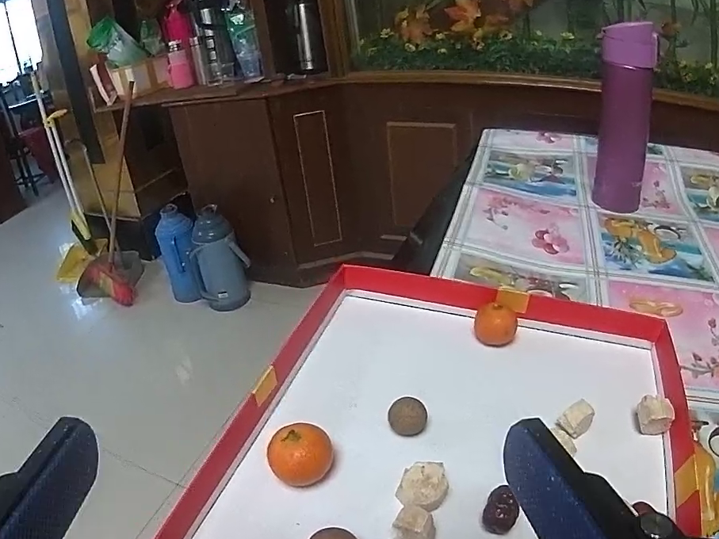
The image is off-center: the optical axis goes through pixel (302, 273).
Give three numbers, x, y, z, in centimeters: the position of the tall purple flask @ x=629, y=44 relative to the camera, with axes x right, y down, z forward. (34.6, -24.7, 38.5)
